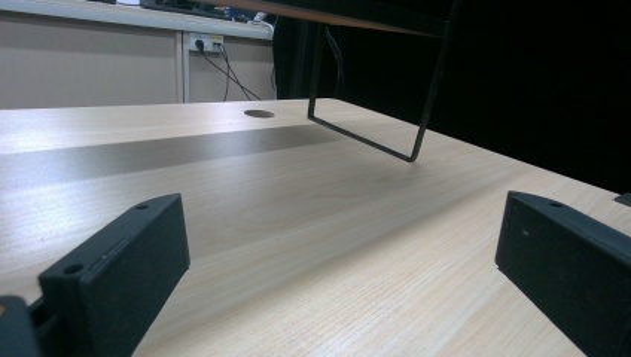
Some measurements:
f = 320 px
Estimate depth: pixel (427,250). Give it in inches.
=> I'd say 9.2 in.
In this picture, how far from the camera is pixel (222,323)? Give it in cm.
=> About 15.3 cm from the camera.
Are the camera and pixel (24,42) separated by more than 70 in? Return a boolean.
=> false
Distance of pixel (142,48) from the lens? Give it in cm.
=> Its depth is about 148.1 cm.
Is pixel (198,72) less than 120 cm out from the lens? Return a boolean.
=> false
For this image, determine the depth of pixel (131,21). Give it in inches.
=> Roughly 54.2 in from the viewpoint.
